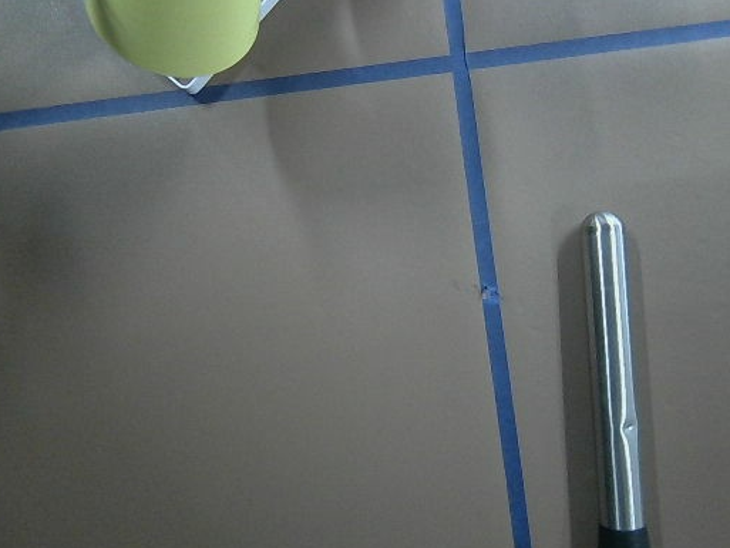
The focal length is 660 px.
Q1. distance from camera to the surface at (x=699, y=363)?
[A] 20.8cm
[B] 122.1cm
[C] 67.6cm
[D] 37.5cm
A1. [D]

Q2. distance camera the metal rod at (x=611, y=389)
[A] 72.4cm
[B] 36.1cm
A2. [B]

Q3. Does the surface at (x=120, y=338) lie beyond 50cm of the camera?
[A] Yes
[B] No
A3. [B]

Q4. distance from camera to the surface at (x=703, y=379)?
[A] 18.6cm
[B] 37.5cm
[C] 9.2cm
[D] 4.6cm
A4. [B]

